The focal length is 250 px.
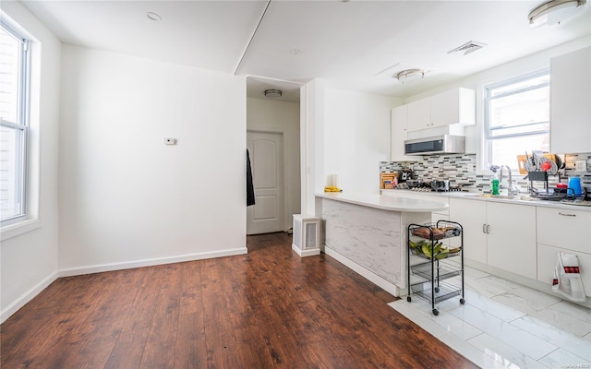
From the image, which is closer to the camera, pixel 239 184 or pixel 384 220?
pixel 384 220

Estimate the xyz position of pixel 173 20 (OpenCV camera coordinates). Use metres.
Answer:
(-1.16, -1.55, 2.40)

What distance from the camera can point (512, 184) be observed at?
326cm

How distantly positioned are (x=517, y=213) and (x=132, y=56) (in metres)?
4.78

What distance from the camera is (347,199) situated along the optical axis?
304 centimetres

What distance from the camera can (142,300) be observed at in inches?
94.7

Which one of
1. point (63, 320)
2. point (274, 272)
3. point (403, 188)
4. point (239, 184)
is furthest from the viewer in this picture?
point (403, 188)

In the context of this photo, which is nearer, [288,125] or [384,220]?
[384,220]

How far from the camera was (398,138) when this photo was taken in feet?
15.3

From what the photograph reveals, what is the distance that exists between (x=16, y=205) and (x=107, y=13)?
1953mm

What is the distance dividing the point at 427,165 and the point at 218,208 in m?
3.65

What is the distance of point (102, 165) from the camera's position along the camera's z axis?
3.04 m

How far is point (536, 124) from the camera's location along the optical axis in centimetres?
312

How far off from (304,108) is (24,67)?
127 inches

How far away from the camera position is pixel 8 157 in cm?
227

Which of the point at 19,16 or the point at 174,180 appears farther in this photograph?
the point at 174,180

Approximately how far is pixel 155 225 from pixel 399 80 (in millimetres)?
4066

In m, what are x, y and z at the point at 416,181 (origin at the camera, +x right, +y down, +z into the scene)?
(2.21, -0.06, 4.64)

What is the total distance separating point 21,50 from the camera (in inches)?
93.7

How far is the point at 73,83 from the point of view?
292cm

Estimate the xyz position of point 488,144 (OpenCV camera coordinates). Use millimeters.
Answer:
(2793, -583, 3678)

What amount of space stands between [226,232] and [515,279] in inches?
138

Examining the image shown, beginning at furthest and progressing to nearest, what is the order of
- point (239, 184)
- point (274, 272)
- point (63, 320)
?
point (239, 184) > point (274, 272) > point (63, 320)
